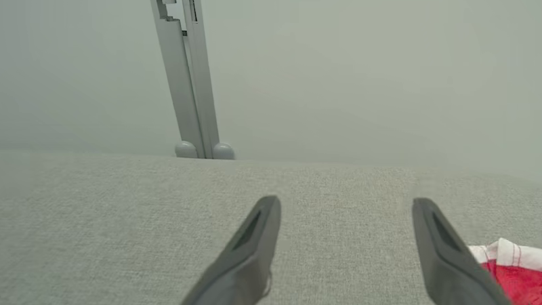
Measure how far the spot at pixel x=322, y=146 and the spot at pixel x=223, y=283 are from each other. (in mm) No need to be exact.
616

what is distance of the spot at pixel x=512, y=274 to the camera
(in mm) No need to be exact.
209

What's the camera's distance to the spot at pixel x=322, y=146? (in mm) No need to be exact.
681

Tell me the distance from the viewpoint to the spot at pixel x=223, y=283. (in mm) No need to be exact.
77

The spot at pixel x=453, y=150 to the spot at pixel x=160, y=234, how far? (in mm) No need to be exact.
594

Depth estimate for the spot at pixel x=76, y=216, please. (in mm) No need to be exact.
305

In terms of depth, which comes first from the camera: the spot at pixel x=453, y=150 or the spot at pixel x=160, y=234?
spot at pixel x=160, y=234

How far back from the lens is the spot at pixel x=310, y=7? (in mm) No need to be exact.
569

